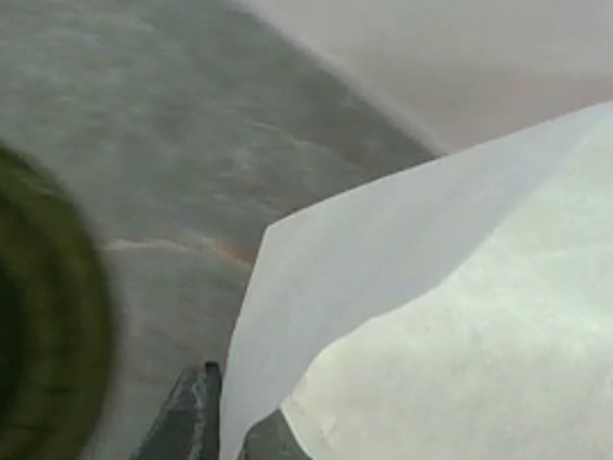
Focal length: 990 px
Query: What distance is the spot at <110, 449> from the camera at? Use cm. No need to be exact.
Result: 44 centimeters
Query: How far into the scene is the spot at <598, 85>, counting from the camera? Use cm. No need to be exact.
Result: 46 centimeters
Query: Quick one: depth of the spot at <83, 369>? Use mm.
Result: 243 millimeters
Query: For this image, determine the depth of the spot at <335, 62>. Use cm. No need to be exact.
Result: 53 centimeters
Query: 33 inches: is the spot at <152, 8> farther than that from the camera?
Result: no
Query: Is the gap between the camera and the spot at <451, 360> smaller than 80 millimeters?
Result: no
